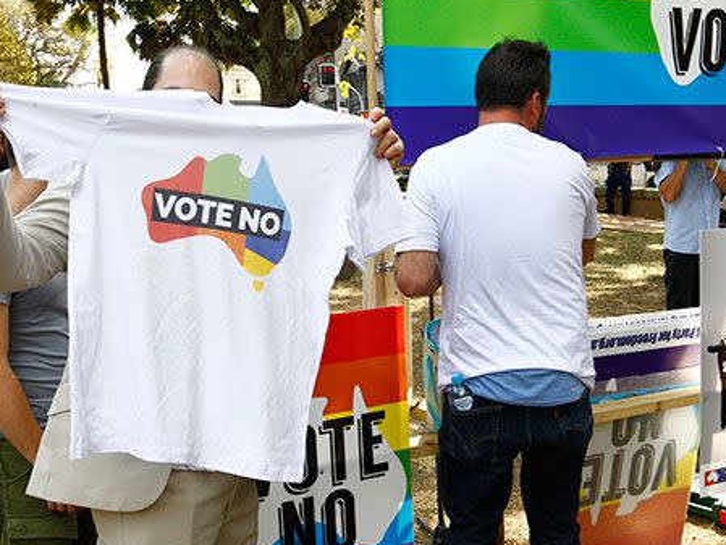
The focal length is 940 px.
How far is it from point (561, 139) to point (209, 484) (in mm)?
2049

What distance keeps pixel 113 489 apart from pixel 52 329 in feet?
1.54

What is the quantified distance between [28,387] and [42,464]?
0.87ft

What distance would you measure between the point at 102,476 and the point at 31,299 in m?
0.48

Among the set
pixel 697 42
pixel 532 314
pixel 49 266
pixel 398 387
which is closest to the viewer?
pixel 49 266

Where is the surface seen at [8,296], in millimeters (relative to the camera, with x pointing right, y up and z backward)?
(-787, -54, -2123)

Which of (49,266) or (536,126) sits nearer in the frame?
(49,266)

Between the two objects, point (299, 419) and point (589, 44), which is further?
point (589, 44)

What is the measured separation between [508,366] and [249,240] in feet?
2.91

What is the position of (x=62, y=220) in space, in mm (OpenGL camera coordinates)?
(-657, 113, -2082)

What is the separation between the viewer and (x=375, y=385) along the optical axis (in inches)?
123

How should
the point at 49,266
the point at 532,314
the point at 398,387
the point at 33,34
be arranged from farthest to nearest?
the point at 33,34 → the point at 398,387 → the point at 532,314 → the point at 49,266

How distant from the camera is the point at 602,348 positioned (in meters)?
3.61

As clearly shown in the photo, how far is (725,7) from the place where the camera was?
3786mm

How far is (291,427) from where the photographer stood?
6.93ft

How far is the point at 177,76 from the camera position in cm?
218

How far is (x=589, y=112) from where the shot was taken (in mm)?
3588

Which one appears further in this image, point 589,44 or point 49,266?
point 589,44

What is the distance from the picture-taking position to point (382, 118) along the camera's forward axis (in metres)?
2.37

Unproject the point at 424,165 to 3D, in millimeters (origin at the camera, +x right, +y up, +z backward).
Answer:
(176, 305, -2687)

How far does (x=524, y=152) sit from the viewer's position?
2605 mm

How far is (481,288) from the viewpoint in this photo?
8.62 feet

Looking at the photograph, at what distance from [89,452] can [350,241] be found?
0.74m
